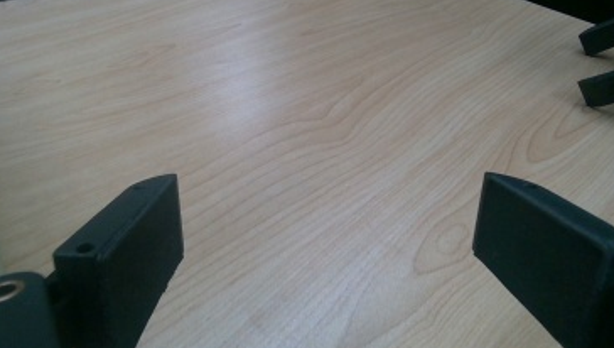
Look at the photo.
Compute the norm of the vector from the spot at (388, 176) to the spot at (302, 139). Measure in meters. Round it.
The estimated distance from the spot at (302, 139) to the spot at (388, 176) is 0.06 meters.
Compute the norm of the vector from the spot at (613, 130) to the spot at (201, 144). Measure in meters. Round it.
The estimated distance from the spot at (201, 144) to the spot at (613, 130) is 0.30 meters.
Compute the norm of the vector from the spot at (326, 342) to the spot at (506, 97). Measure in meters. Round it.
The estimated distance from the spot at (506, 97) to the spot at (326, 342) is 0.24 meters.
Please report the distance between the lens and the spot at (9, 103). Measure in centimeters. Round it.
The depth of the spot at (9, 103) is 25 centimeters.
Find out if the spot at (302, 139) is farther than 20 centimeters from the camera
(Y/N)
Y.
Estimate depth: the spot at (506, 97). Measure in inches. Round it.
In camera coordinates, the spot at (506, 97) has a depth of 12 inches.
